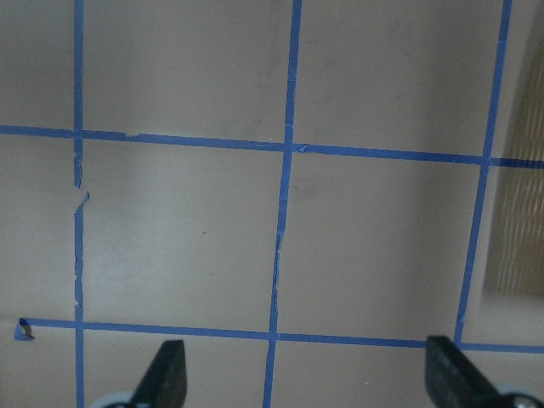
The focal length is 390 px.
Tell me how far into the scene pixel (421, 166) sits, measured from the camera. Give it in cm. No need to be exact. Spell it out. Forty-seven centimetres
How far away does pixel (131, 53) sit from the point where this was shot (cm)? No need to be exact. Spell it out. Forty-four centimetres
Compared with pixel (235, 320), is pixel (161, 392) closer to the camera? Yes or no? Yes
Checking: how far is pixel (335, 275) from my camera right now (cm)? No need to be exact. Spell it out. Forty-nine centimetres
distance camera pixel (284, 117)
Give it in cm. No need to be exact. Spell it out. Forty-six centimetres
For this image, is pixel (103, 283) less than 100 centimetres away from the camera? Yes or no? Yes
